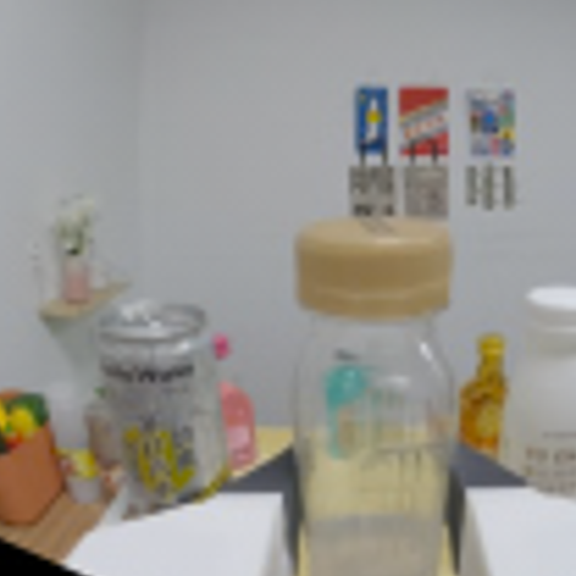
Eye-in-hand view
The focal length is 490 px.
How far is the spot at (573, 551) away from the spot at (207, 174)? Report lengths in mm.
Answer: 2071
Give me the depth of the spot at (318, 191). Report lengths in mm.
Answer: 1987
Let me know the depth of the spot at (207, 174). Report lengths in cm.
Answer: 202.7
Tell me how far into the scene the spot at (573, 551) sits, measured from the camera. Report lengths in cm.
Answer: 6.4
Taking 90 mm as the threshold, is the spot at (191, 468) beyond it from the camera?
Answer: Yes
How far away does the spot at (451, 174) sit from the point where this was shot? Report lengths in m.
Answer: 1.903
